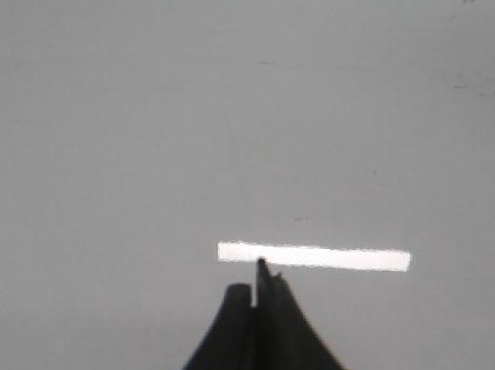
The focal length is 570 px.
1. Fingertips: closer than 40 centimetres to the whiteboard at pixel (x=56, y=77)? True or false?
true
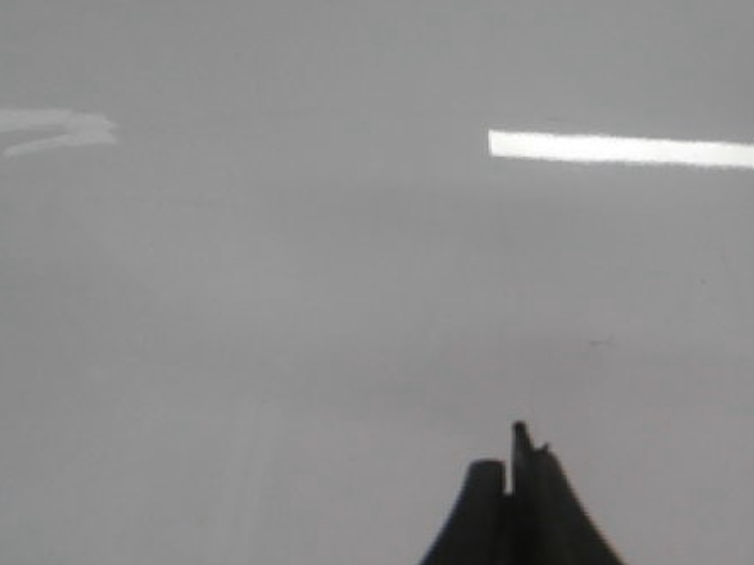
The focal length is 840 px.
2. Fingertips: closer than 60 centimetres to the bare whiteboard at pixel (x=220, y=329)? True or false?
true
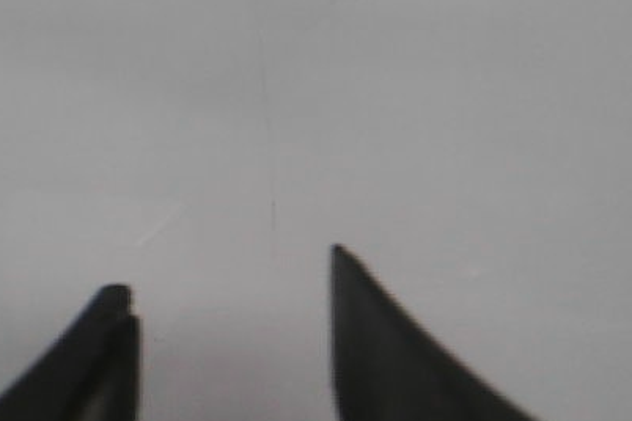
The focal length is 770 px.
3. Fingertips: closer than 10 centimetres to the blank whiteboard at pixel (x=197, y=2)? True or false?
false
